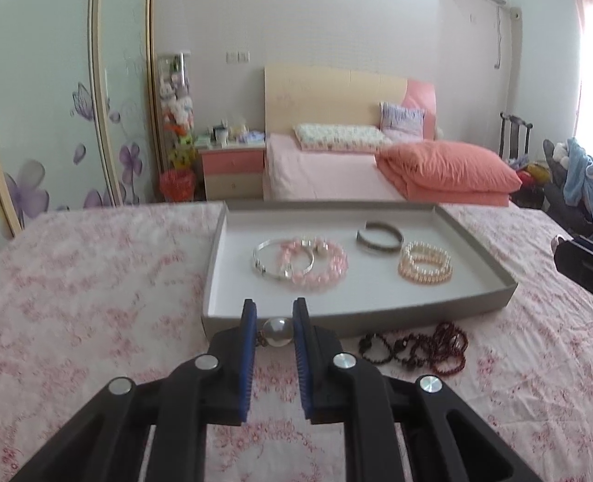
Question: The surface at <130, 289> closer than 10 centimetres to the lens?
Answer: no

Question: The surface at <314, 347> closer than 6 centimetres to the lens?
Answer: no

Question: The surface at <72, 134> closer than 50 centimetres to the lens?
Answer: no

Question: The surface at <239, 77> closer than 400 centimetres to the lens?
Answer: yes

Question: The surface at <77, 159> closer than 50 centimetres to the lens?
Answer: no

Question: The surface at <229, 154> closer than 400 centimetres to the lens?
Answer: yes

